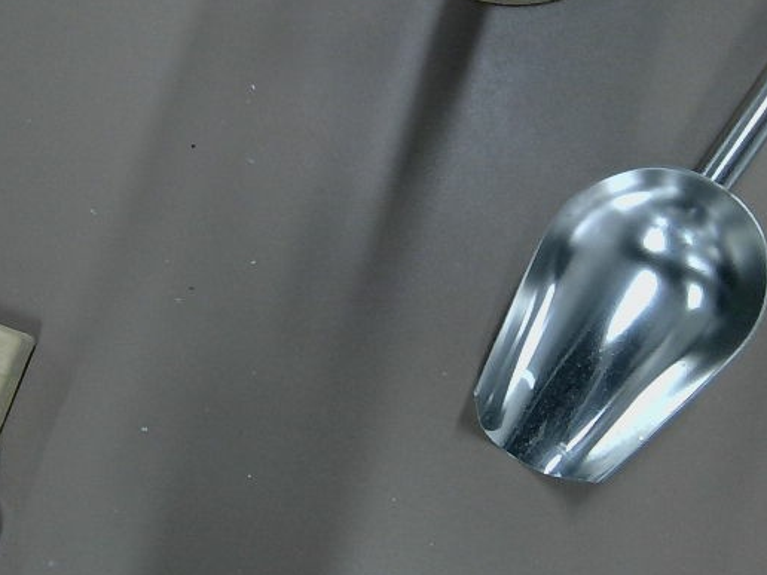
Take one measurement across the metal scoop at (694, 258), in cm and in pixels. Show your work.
Actual size ≈ 8.8 cm
Opposite edges: (614, 175), (756, 321)
Size in the image = sqrt((756 - 614)^2 + (321 - 175)^2) = 204 px
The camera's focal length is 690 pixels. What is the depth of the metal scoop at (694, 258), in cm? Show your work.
Distance = focal length * actual size / size in the image = 690 * 8.8 / 204 = 29.8 cm
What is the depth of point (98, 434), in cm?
33.2
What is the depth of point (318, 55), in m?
0.36
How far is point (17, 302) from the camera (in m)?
0.34
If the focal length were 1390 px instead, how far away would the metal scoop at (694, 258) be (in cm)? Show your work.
Distance = focal length * actual size / size in the image = 1390 * 8.8 / 204 = 60.0 cm
